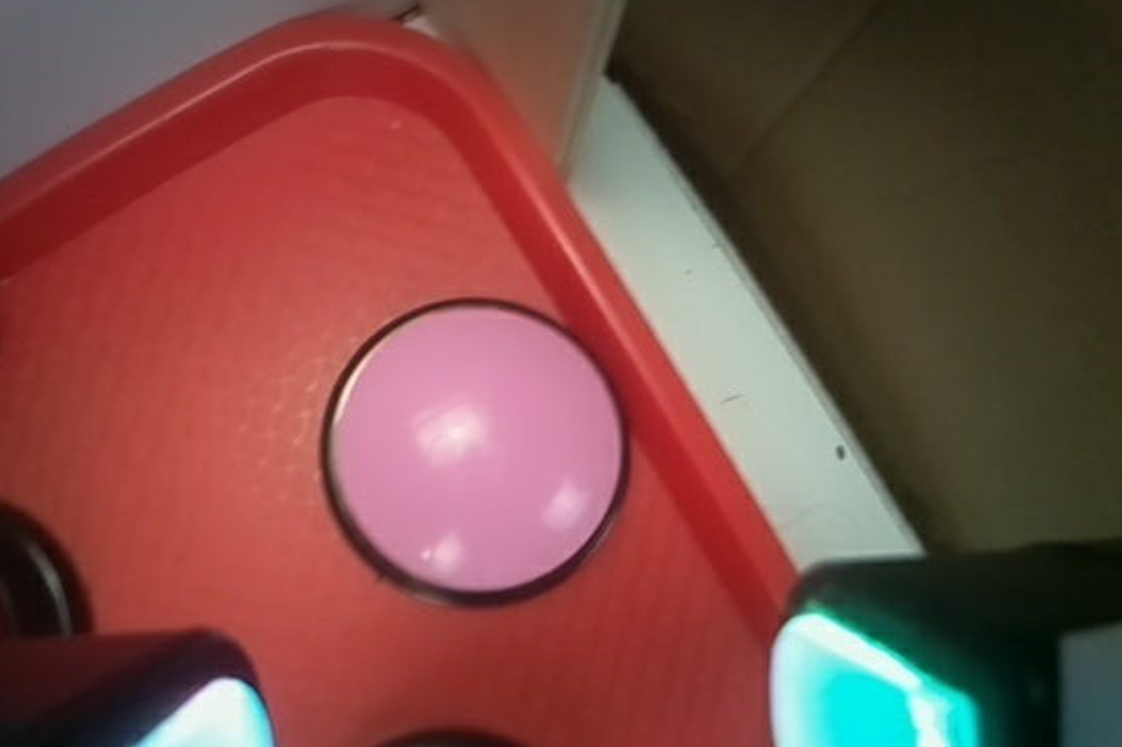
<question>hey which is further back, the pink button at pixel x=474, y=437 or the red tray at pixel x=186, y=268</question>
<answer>The red tray.</answer>
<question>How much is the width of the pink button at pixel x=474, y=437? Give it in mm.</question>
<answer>75 mm.</answer>
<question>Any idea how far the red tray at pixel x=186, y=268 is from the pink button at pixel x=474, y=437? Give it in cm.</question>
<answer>10.5 cm.</answer>
